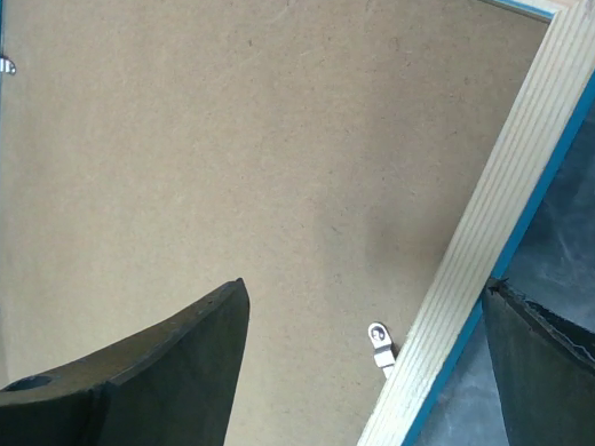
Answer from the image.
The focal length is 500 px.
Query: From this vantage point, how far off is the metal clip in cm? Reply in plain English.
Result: Seen from the camera, the metal clip lies at a depth of 19.2 cm.
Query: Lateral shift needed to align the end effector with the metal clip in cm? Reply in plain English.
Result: Relative to the jaws, the side-to-side position of the metal clip is 0.6 cm to the right.
